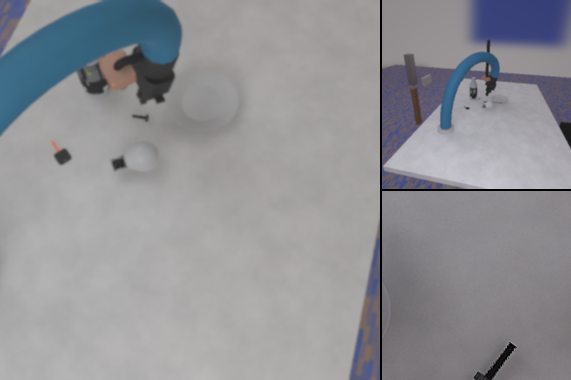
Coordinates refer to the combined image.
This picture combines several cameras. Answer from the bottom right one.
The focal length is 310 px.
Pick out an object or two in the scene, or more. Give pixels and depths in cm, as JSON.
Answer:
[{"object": "bolt", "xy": [492, 371], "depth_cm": 17.8}]

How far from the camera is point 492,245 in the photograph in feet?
0.644

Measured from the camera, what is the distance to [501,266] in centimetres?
19.5

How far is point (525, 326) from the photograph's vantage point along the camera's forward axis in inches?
7.53

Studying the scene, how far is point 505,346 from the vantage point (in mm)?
189
